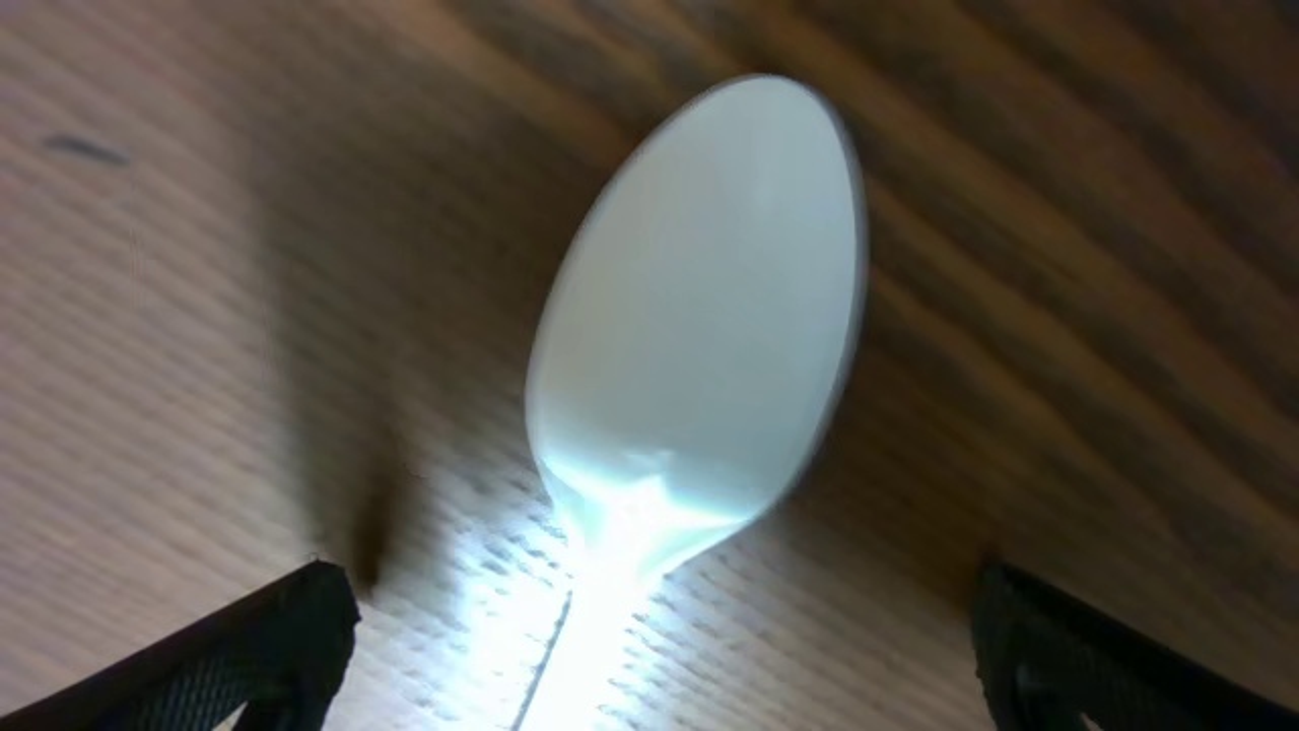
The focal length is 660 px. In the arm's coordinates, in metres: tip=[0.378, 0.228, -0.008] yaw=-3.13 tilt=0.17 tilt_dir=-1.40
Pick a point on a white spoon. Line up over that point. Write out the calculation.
White spoon: pixel (697, 336)
Going straight down, the gripper lands at: (648, 578)
Error right in the image ≈ 0.006 m
Error up in the image ≈ 0.038 m
Image right, in the arm's axes = (cos(yaw), sin(yaw)) = (cos(-3.13), sin(-3.13)) = (-1.000, -0.012)
Image up, in the arm's axes = (-sin(yaw), cos(yaw)) = (0.012, -1.000)
Move = error right × image right + error up × image up = 0.006 × (-1.000, -0.012) + 0.038 × (0.012, -1.000) = (-0.006, -0.038) m
Goal = tip + move = (0.378, 0.228) + (-0.006, -0.038) = (0.372, 0.190) m
Distance to move = √((-0.006)² + (-0.038)²) = 0.038 m
Lined up before moving (within 0.02 m)? 0.038 ≥ 0.02, so no
